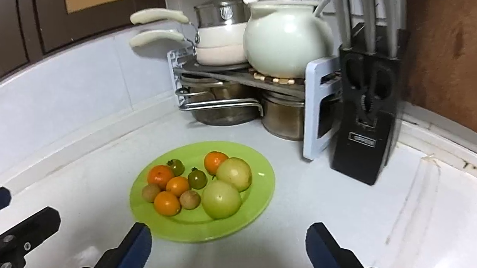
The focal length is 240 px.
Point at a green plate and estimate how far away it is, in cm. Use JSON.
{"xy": [191, 225], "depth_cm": 29.4}
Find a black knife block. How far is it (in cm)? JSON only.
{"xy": [367, 132], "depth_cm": 29.8}
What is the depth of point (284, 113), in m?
0.424
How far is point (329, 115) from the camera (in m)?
0.398
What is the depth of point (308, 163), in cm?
38.9
